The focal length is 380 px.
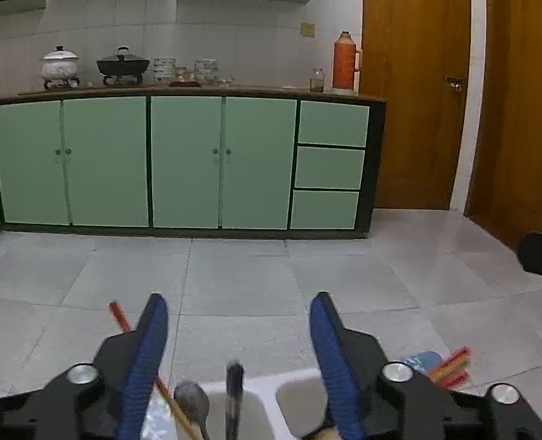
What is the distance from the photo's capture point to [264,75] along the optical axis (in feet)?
7.278

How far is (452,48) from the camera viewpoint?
228.9 cm

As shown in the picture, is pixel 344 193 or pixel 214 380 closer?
pixel 214 380

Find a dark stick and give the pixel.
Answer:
(232, 407)

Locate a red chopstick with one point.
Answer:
(119, 317)

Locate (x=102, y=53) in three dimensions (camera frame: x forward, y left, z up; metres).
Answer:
(2.016, 1.043, 1.042)

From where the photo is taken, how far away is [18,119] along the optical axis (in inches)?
63.51

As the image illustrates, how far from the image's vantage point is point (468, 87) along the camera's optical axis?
7.926 feet

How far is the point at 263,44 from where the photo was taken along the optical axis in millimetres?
2144

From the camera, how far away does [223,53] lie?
213.1 cm

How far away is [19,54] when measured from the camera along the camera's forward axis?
1910 mm

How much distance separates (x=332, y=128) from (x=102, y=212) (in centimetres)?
128.8

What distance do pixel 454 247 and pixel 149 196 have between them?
1.787 meters

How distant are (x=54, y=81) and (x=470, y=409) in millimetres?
2259

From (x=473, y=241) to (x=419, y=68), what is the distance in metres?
1.217

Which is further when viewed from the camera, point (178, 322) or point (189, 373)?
point (178, 322)

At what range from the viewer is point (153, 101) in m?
1.692

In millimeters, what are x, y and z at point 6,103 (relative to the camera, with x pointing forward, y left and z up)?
(1567, 1396, 612)

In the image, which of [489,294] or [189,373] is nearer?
[189,373]

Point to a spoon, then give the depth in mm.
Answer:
(192, 400), 262 mm
